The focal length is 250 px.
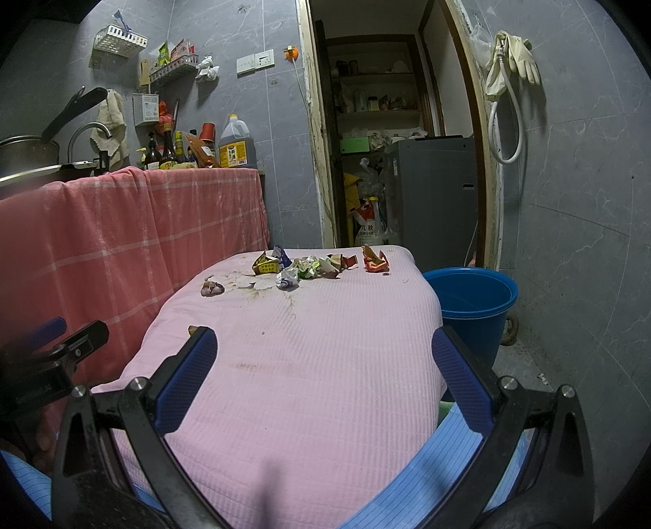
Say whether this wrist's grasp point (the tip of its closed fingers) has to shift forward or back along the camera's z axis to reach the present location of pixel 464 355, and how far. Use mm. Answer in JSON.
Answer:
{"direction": "back", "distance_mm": 49}

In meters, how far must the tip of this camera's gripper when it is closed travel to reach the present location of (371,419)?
0.105

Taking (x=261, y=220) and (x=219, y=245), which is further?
(x=261, y=220)

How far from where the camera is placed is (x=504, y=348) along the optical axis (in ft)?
2.575

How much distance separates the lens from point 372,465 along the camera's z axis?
12.7 centimetres

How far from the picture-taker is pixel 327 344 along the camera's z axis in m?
0.256

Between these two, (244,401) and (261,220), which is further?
(261,220)

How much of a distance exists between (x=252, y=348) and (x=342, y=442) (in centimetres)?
14.6

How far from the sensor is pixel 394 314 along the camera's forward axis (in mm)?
296

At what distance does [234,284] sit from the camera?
1.430 ft

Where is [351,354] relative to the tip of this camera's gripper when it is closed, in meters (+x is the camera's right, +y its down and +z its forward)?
(0.029, 0.060, 0.109)

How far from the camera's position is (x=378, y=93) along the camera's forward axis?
1.856 m

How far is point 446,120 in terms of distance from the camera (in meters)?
1.564

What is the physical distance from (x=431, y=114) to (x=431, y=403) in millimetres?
2242

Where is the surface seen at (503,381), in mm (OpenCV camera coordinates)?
(62, 42, 60)

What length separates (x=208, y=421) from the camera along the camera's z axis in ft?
0.535

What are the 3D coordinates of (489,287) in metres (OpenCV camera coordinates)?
(0.437, 0.074, 0.541)

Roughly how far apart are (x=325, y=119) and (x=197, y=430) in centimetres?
103.5

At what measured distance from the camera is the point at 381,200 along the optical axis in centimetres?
181.9

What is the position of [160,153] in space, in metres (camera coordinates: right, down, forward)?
(-0.648, -0.425, 0.795)

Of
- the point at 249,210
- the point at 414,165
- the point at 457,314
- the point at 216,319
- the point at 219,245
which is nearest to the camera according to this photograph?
the point at 216,319

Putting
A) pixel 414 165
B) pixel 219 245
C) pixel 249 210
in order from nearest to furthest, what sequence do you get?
pixel 219 245, pixel 249 210, pixel 414 165

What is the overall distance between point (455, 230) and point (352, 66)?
1.749 meters

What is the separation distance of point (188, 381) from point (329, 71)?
2.191m

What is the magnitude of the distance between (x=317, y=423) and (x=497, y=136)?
110.3 cm

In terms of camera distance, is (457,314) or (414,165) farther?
(414,165)

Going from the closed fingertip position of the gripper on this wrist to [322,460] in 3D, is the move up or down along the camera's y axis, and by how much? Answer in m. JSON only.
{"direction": "down", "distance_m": 0.106}
